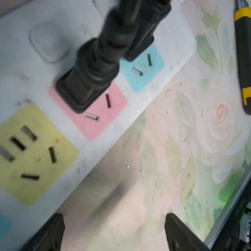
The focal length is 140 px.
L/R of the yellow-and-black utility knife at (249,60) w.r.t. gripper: right
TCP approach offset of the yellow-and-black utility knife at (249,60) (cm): 15.1
